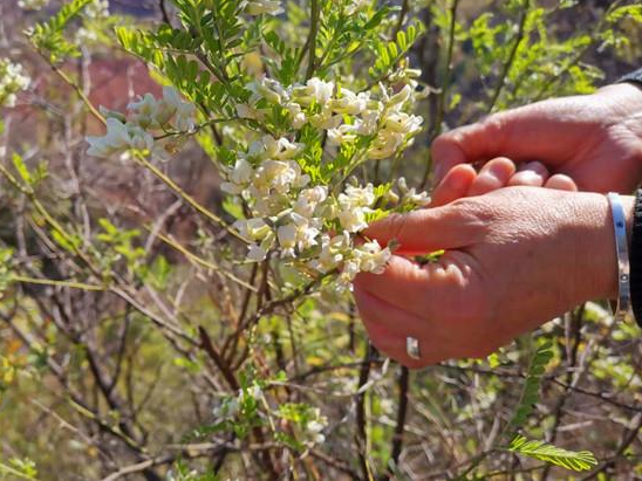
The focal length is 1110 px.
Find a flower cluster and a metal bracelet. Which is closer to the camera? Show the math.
Flower cluster: at (342, 112), depth: about 45.9 cm
Metal bracelet: at (621, 256), depth: about 54.8 cm
Compare the depths: 45.9 < 54.8
Closer to the camera: flower cluster
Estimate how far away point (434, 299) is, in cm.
53.3
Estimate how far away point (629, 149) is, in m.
0.68
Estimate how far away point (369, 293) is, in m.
0.56
